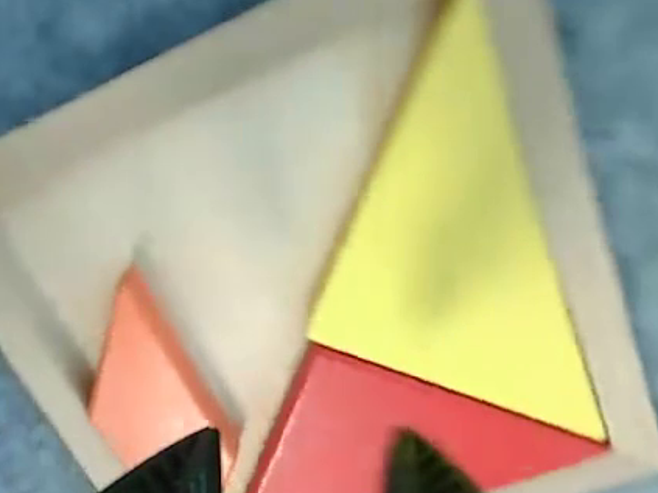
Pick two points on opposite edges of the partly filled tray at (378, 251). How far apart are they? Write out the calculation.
Actual span ≈ 12.1 cm
Edge pixels: (7, 360), (592, 189)
Span in pixels = √((592 - 7)² + (360 - 189)²) = 609 px
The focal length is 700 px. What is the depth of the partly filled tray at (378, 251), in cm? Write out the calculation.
Depth = focal length · actual span / span in pixels = 700 · 12.1 / 609 = 13.9 cm
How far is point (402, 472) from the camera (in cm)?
10.7
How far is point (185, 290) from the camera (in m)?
0.147
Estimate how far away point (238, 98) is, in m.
0.129
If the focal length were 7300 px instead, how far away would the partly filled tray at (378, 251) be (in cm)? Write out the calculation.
Depth = focal length · actual span / span in pixels = 7300 · 12.1 / 609 = 145.0 cm
